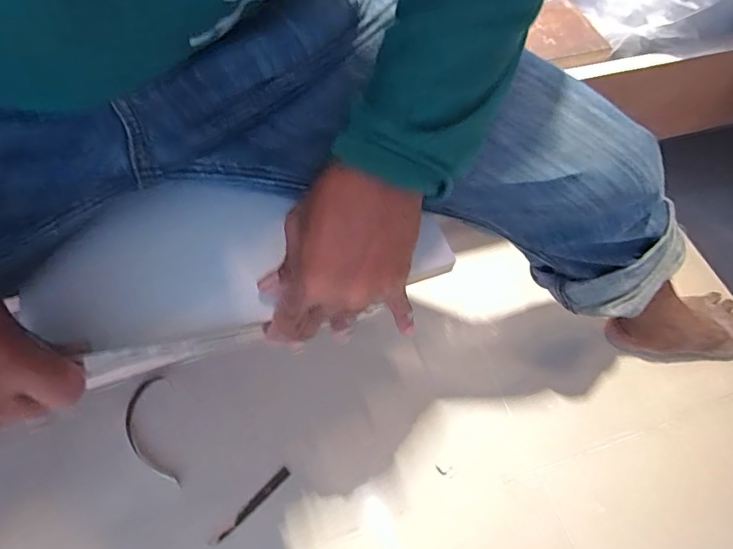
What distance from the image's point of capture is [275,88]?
0.322 m

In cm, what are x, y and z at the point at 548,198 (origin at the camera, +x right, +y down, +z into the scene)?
(14.4, -6.1, 37.6)

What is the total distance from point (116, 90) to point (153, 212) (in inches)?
4.20

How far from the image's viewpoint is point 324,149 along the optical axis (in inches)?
13.90

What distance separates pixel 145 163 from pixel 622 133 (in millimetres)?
348

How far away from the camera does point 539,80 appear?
355mm

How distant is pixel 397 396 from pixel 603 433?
290 mm

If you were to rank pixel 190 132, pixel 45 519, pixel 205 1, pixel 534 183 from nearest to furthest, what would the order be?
pixel 205 1 → pixel 190 132 → pixel 534 183 → pixel 45 519

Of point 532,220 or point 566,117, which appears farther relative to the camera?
point 532,220

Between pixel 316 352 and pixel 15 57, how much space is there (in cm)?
52.1

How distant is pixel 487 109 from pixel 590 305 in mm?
331

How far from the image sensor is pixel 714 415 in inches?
26.03

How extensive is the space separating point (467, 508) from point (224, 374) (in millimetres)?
373

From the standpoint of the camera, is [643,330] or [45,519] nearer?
[45,519]

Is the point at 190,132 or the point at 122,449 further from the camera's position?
the point at 122,449

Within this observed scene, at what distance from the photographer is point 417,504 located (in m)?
0.615

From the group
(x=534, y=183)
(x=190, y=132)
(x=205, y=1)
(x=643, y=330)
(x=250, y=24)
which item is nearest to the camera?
(x=205, y=1)

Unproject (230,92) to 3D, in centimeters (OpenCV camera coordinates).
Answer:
(-8.9, -12.0, 31.3)

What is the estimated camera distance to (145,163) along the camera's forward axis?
1.064 ft

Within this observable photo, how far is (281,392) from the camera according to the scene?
67.3cm

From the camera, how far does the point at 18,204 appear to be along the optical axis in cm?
29.7

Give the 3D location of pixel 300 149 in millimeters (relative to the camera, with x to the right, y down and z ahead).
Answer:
(-49, -93, 352)

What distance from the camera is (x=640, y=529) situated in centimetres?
60.3
